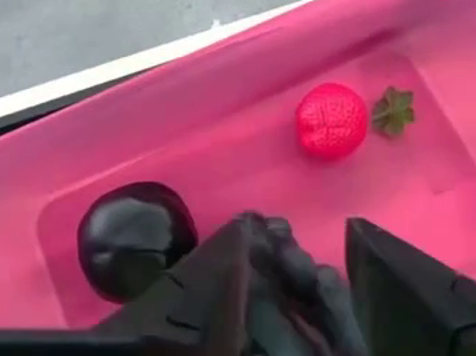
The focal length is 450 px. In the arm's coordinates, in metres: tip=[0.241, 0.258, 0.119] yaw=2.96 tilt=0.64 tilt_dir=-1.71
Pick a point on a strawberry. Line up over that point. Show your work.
Strawberry: at (330, 114)
Where the gripper would land: (293, 251)
Gap right in the picture ~ 0.021 m
Gap up in the picture ~ 0.069 m
Picture right, in the arm's axes = (cos(yaw), sin(yaw)) = (cos(2.96), sin(2.96)) = (-0.984, 0.181)
Picture up, in the arm's axes = (-sin(yaw), cos(yaw)) = (-0.181, -0.984)
Move = gap right * picture right + gap up * picture up = 0.021 * (-0.984, 0.181) + 0.069 * (-0.181, -0.984) = (-0.033, -0.064) m
New position = tip + move = (0.241, 0.258) + (-0.033, -0.064) = (0.208, 0.194) m
Length of the move = sqrt((-0.033)**2 + (-0.064)**2) = 0.072 m
Lined up before moving (within 0.02 m)? 0.072 >= 0.02, so no
